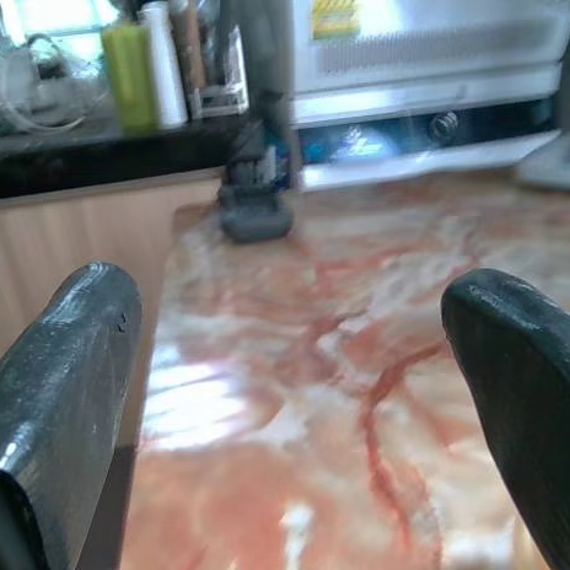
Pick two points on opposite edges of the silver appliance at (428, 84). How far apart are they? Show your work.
Physical size ≈ 56.9 cm
Opposite edges: (251, 84), (558, 84)
Size in pixels = 558 - 251 = 307 px
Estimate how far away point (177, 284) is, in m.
0.50
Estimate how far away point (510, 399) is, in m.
0.08
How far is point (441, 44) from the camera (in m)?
0.83
